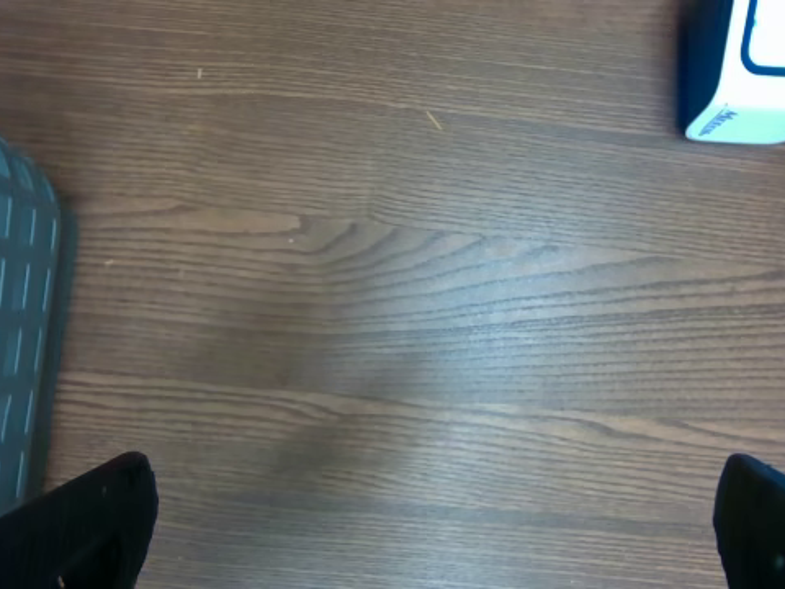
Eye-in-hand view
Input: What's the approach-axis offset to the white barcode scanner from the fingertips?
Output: 12.2 in.
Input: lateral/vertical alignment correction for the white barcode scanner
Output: Right 8.7 in; up 2.4 in.
